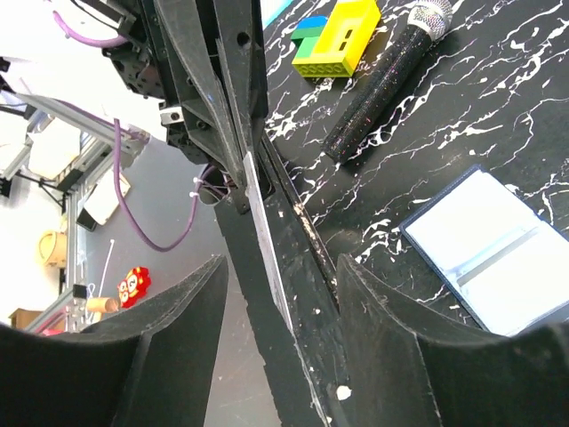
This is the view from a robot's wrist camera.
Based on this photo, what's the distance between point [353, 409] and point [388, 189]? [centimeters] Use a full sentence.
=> Going straight from point [353, 409] to point [388, 189] covers 24.3 centimeters.
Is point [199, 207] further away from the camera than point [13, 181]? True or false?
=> False.
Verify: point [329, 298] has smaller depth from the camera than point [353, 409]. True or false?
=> False.
